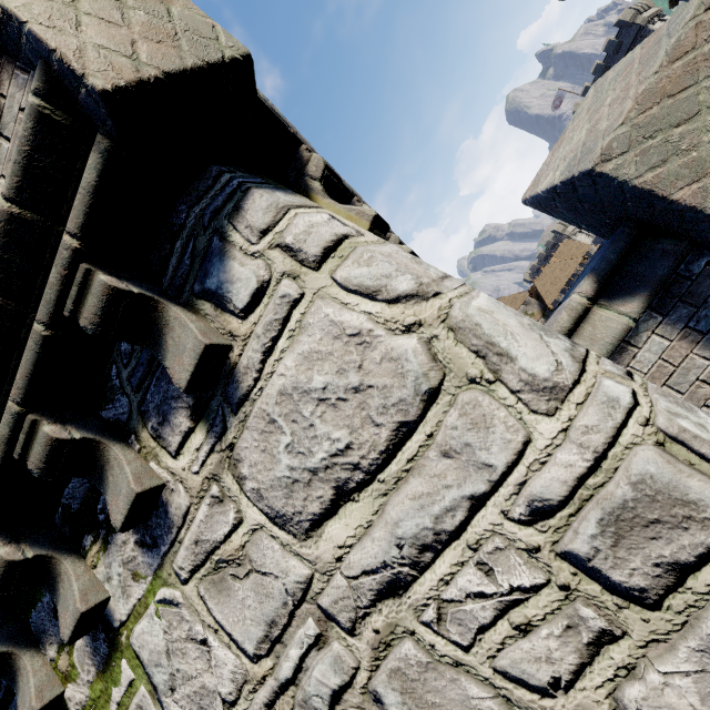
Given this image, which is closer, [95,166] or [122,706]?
[95,166]

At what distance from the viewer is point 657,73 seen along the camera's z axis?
2568 mm

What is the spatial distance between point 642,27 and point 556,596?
70.1m

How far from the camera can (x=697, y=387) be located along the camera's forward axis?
2.91 metres

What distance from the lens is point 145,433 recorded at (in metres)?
2.24

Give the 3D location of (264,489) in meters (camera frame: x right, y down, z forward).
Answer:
(-0.48, 0.72, 1.90)

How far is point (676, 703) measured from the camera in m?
1.23

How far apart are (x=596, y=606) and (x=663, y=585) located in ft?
0.78

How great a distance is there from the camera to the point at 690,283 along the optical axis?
292 centimetres

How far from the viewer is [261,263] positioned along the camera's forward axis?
1.88 metres

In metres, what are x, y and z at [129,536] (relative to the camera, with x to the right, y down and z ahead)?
(-1.48, 1.19, 2.32)

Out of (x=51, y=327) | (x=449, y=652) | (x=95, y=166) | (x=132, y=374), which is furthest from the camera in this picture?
(x=132, y=374)

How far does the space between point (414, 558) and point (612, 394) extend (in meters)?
1.08

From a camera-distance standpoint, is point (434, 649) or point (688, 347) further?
point (688, 347)

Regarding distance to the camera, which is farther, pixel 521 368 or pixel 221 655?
pixel 221 655

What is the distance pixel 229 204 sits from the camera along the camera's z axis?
203 centimetres

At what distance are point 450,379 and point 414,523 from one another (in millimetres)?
662

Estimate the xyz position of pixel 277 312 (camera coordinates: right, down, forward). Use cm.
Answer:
(-40, -22, 184)

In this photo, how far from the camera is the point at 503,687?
57.1 inches

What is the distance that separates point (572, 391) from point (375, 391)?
2.64 feet

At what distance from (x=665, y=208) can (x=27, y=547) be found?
514 cm

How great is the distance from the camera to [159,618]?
2227 mm

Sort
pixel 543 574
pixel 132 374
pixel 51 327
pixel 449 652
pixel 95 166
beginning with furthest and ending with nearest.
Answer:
pixel 132 374, pixel 51 327, pixel 95 166, pixel 449 652, pixel 543 574
